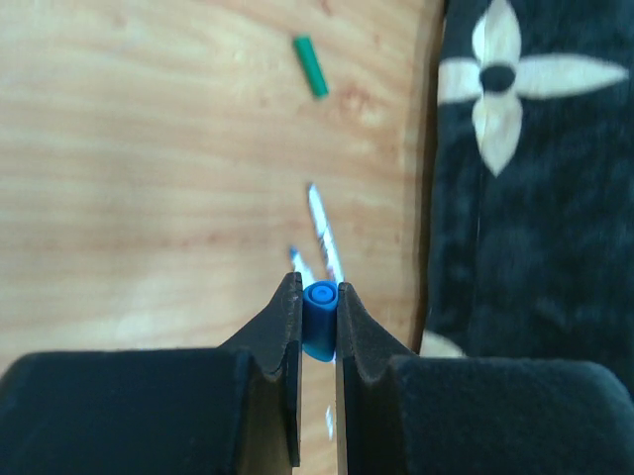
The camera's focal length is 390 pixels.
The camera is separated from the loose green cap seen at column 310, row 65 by 26.6 cm.
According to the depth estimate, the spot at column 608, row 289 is 26.7 cm from the camera.
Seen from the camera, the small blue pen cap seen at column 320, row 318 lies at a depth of 12.4 cm.
